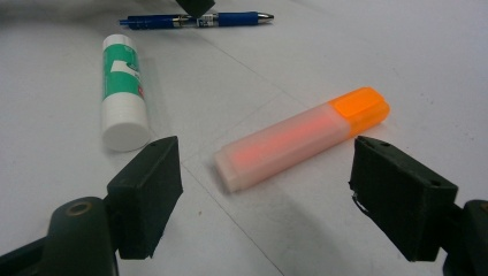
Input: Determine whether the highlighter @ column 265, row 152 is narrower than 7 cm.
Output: yes
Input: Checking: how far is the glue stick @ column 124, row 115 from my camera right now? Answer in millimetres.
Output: 139 mm
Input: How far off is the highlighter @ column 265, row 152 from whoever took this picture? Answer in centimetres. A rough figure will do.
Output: 14 cm
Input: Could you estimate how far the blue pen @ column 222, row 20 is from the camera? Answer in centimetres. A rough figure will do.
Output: 24 cm
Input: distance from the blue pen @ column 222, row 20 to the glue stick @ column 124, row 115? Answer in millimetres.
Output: 149 mm
